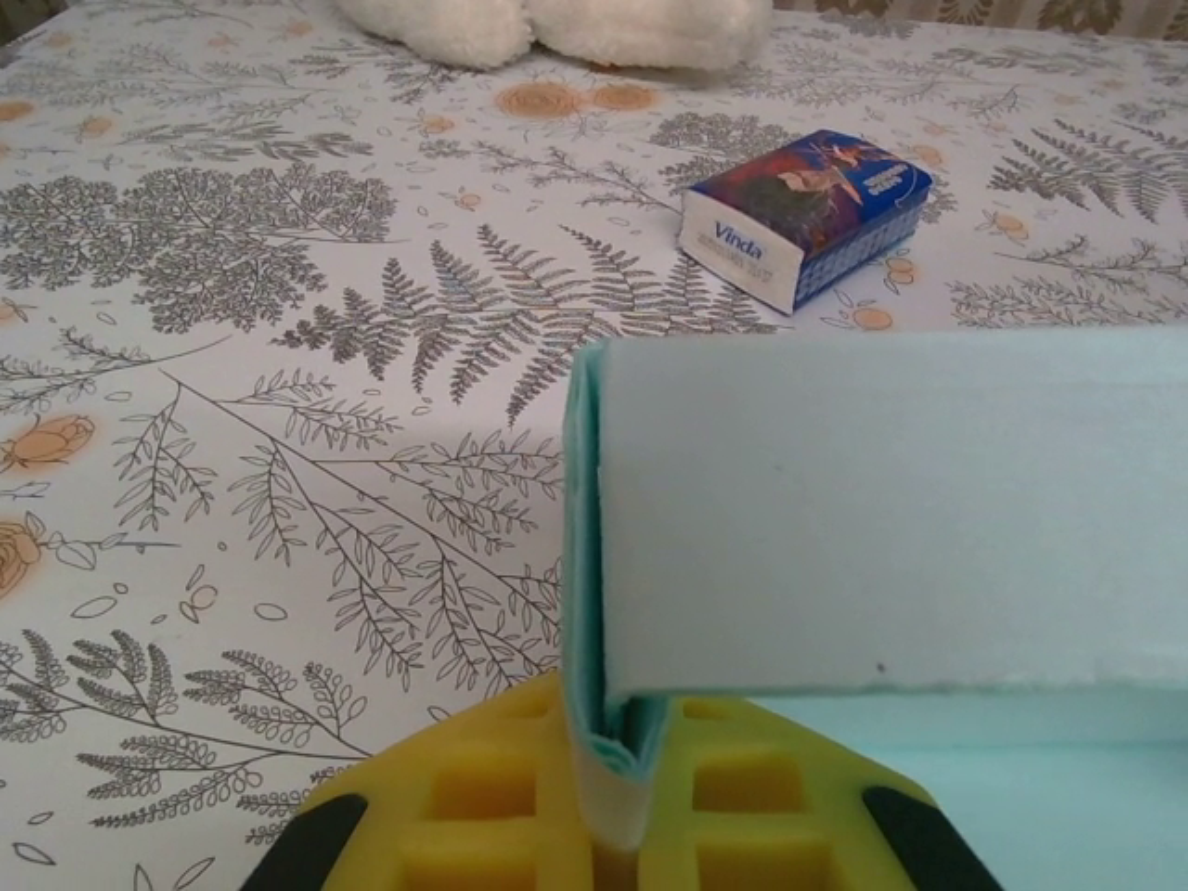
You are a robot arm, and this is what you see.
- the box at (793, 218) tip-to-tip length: 0.078 metres
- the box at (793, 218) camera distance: 0.228 metres
